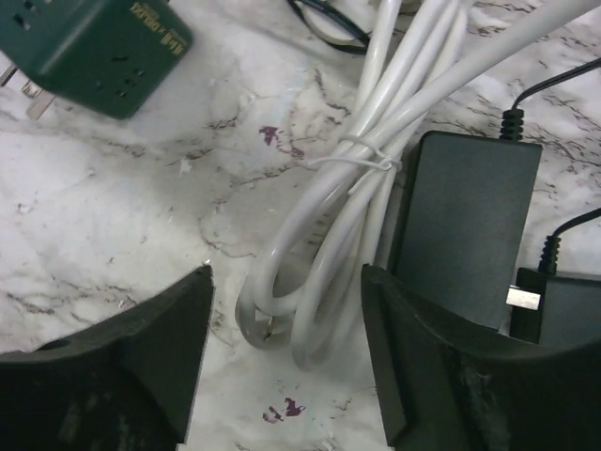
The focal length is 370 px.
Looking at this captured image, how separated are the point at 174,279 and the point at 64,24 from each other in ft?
0.383

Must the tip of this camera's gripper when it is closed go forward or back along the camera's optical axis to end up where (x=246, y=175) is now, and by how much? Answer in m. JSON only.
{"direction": "forward", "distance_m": 0.033}

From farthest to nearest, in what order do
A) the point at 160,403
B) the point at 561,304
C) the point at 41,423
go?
the point at 561,304
the point at 160,403
the point at 41,423

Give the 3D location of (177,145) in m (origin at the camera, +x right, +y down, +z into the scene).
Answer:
(-0.064, -0.042, 0.186)

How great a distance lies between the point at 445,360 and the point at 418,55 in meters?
0.120

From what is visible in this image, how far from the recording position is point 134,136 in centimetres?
18.9

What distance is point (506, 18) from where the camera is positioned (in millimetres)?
163

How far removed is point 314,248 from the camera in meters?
0.178

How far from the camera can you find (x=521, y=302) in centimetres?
13.8

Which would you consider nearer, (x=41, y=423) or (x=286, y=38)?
(x=41, y=423)

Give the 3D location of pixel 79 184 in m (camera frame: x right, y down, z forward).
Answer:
(-0.119, -0.023, 0.194)

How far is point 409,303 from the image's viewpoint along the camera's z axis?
10.0 cm

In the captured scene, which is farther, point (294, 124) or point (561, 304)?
point (294, 124)

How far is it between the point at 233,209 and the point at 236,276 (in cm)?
3.3

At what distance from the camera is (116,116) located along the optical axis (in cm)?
17.5

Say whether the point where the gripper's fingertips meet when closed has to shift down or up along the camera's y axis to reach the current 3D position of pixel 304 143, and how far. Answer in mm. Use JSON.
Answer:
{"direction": "up", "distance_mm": 60}

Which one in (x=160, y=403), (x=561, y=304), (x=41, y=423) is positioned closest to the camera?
(x=41, y=423)

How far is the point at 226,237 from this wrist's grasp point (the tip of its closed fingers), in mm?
50

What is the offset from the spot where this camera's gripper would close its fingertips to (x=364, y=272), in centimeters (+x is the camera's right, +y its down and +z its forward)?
(2.9, -0.2, -0.8)

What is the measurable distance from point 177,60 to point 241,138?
0.049m

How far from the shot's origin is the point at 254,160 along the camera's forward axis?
0.181 meters

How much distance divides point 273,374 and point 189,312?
0.266 ft

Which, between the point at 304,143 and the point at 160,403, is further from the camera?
the point at 304,143

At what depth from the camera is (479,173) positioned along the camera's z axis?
0.136 m

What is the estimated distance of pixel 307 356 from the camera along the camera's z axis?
148mm

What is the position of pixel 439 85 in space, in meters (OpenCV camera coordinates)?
(0.043, -0.045, 0.116)

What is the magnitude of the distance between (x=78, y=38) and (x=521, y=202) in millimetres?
172
